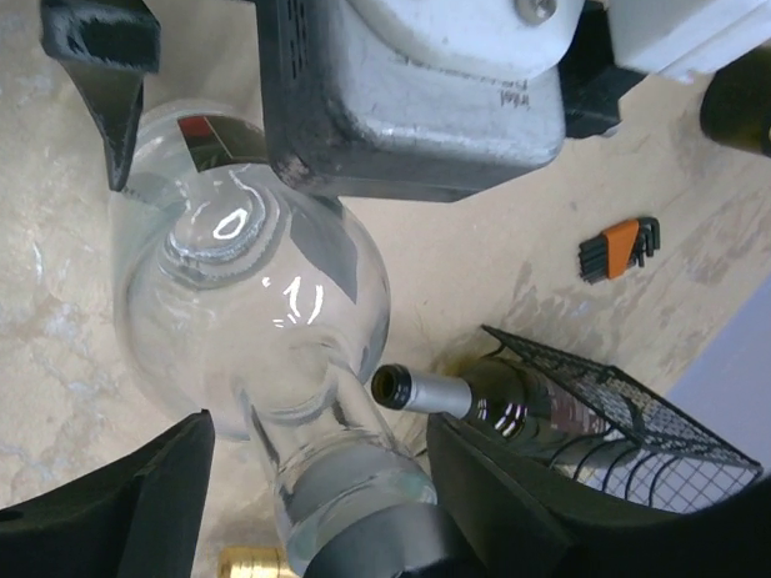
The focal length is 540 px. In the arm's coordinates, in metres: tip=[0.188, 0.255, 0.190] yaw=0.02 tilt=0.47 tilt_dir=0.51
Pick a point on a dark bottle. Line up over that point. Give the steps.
Dark bottle: at (500, 396)
Going straight down, the gripper lands at: (180, 200)
Error right in the image ≈ 0.190 m
Error up in the image ≈ -0.151 m
Image right, in the arm's axes = (cos(yaw), sin(yaw)) = (cos(0.02), sin(0.02)) = (1.000, 0.020)
Image up, in the arm's axes = (-sin(yaw), cos(yaw)) = (-0.020, 1.000)
Move = error right × image right + error up × image up = 0.190 × (1.000, 0.020) + (-0.151) × (-0.020, 1.000) = (0.193, -0.147) m
Target = tip + move = (0.188, 0.255) + (0.193, -0.147) = (0.381, 0.108) m
Length of the move = √(0.193² + (-0.147)²) = 0.243 m
Lined up before the move (within 0.02 m)? 0.243 ≥ 0.02, so no
